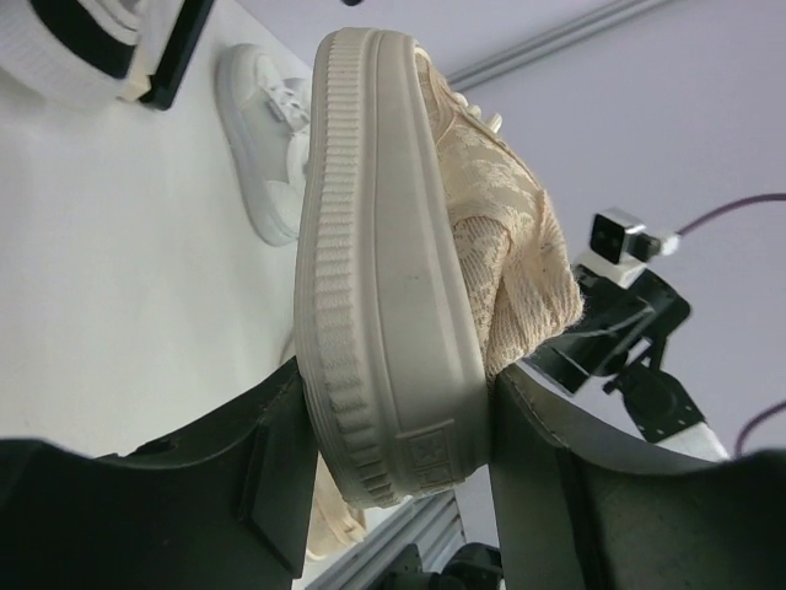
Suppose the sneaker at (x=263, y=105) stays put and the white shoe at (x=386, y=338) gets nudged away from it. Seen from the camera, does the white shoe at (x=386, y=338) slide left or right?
right
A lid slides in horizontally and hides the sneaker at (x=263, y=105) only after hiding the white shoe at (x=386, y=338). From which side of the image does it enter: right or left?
right
